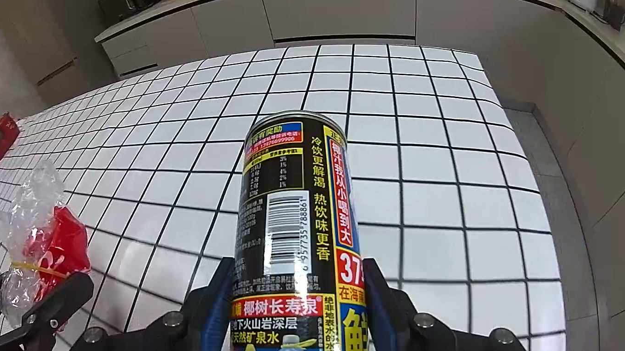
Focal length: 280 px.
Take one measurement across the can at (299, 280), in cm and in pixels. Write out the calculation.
Physical size ≈ 4.7 cm
Endpoints: (233, 280), (363, 280)
Size in pixels = 363 - 233 = 130 px
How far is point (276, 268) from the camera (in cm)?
9.4
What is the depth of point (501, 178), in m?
0.182
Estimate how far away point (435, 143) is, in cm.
21.3
